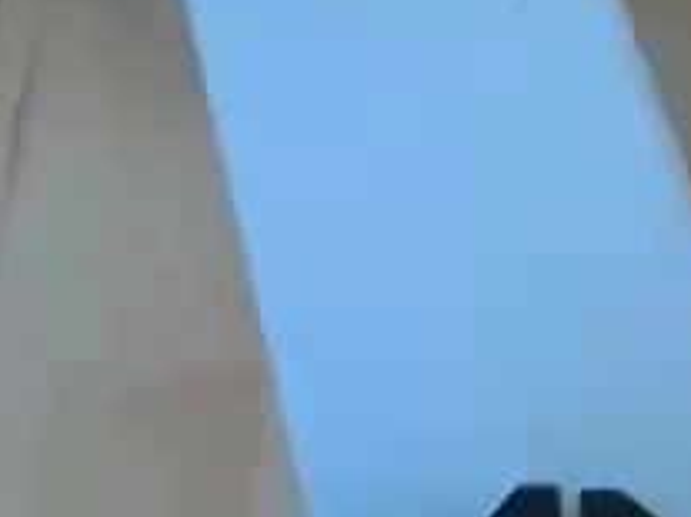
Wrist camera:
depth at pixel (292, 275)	11.6 cm.
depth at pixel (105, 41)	18.5 cm.
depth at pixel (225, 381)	16.1 cm.
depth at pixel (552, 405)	10.6 cm.
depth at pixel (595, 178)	11.8 cm.
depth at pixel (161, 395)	16.1 cm.
